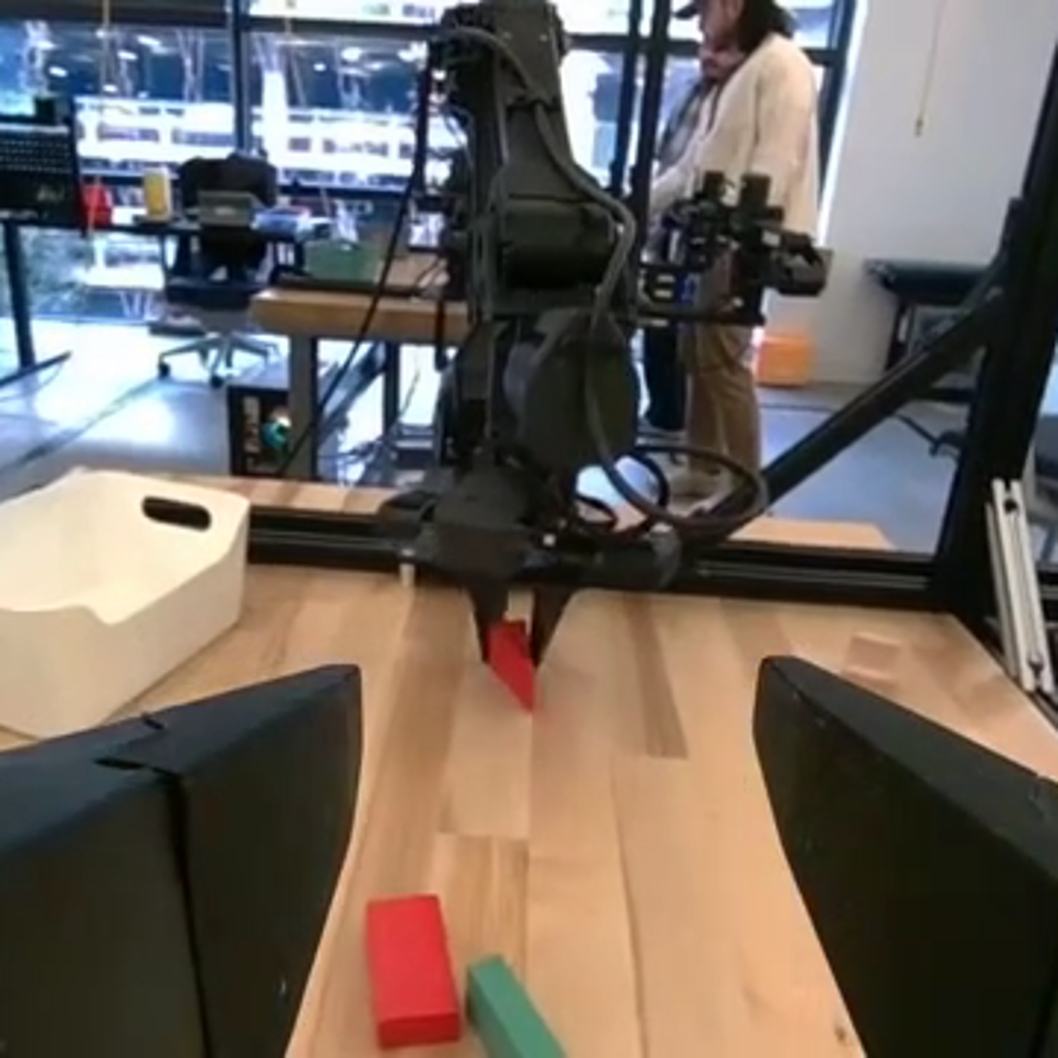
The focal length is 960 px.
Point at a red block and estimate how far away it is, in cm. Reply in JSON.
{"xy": [407, 936], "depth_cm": 37.8}
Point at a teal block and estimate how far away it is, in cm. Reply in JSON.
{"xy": [515, 1015], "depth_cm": 33.4}
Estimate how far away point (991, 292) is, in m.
0.645
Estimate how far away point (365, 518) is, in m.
0.780
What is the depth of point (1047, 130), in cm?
60.3
